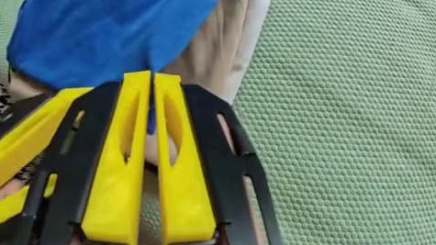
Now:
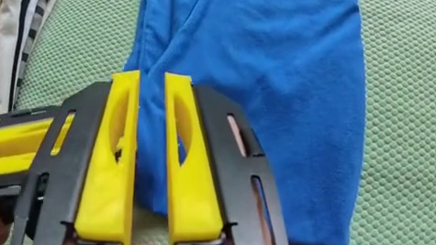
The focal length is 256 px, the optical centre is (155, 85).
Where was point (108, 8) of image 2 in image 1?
[352, 4]
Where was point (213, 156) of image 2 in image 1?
on the gripper
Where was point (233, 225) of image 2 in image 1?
on the gripper
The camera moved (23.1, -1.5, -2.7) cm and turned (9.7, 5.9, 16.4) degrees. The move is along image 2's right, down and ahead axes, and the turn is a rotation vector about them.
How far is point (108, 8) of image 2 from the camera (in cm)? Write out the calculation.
In image 1: (352, 4)
Lens distortion: too large to triangulate
Estimated depth ≈ 30.4 cm
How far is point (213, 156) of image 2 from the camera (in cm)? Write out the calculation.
In image 1: it moves with the camera, so can't triangulate
Estimated depth ≈ 7.8 cm
